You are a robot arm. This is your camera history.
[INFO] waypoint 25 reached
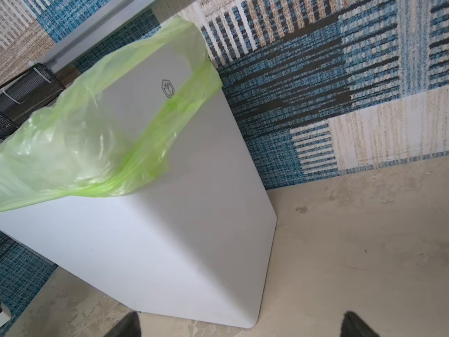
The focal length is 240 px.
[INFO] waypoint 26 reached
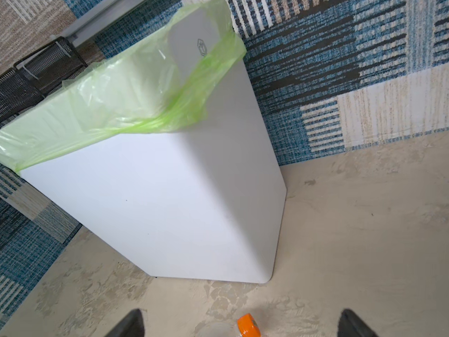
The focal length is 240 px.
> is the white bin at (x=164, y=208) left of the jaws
yes
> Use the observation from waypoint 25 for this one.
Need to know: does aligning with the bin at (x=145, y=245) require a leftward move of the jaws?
yes
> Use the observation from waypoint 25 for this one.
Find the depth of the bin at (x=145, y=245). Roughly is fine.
0.22 meters from the camera.
